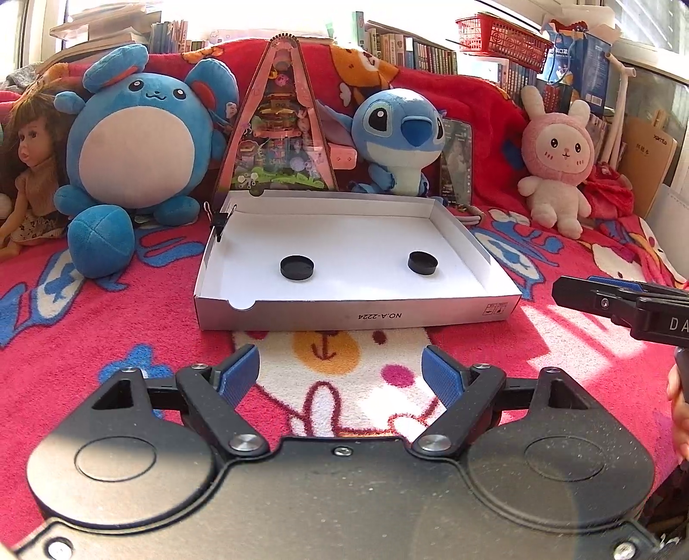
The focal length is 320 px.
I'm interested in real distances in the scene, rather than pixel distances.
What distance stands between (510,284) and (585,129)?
47.1 cm

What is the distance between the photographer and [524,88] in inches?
20.95

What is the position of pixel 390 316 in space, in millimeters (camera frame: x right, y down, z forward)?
(40, 38, 263)

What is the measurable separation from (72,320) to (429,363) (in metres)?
0.299

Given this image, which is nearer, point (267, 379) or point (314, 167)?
point (267, 379)

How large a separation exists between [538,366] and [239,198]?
0.406m

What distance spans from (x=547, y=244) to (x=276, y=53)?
1.681ft

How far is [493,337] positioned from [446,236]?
18.2cm

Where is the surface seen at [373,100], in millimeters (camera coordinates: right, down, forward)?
(44, -242, 411)

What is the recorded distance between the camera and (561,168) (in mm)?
502

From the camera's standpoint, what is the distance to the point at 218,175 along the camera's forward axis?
1.272ft

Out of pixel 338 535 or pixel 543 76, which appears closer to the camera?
pixel 338 535

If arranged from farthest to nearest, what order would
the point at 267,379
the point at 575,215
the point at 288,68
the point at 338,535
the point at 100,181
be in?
the point at 575,215 > the point at 288,68 > the point at 100,181 > the point at 267,379 > the point at 338,535

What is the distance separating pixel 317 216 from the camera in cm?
43.3

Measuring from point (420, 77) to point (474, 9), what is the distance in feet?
1.161

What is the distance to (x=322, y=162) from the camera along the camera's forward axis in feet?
1.345

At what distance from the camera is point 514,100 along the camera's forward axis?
557mm

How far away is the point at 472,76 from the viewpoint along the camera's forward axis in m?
0.509

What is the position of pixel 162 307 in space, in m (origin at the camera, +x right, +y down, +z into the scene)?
(-0.159, 0.033, 0.252)

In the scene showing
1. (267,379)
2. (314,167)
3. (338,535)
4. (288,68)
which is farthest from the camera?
(314,167)

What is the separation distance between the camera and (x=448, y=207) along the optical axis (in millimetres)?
535

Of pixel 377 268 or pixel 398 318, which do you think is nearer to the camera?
pixel 398 318

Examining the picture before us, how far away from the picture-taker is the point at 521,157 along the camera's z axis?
22.59 inches
